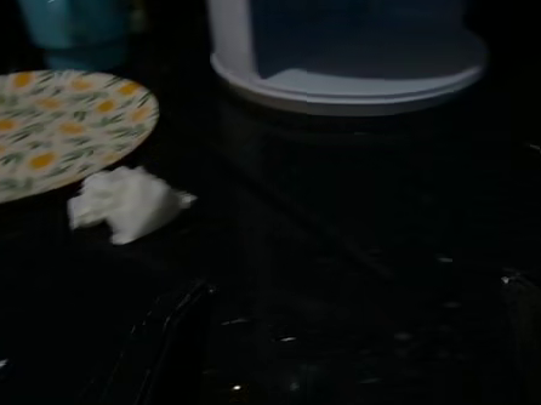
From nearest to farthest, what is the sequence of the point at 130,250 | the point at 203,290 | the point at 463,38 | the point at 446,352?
the point at 203,290 → the point at 446,352 → the point at 130,250 → the point at 463,38

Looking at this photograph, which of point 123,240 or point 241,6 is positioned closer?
point 123,240

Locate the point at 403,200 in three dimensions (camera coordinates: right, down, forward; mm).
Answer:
(72, -1, 263)

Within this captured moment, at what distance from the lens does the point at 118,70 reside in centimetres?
44.4

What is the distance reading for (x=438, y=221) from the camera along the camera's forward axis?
0.245m

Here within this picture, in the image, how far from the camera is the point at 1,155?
32.4 cm

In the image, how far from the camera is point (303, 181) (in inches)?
11.27

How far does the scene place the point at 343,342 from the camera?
0.185 metres

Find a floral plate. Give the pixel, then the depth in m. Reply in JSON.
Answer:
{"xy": [22, 132], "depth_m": 0.348}

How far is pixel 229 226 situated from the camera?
254 millimetres

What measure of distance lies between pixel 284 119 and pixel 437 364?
0.222m

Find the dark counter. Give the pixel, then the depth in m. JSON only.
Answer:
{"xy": [403, 239], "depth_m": 0.235}

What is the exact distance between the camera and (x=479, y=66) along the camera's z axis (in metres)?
0.371

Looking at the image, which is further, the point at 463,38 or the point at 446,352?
the point at 463,38

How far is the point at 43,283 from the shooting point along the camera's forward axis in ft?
0.747

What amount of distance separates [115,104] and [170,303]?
315 mm

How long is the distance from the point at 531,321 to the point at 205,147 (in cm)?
26.0

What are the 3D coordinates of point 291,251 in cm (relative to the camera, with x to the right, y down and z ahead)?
(1.0, 2.4, 23.4)

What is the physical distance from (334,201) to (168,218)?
8.7 cm
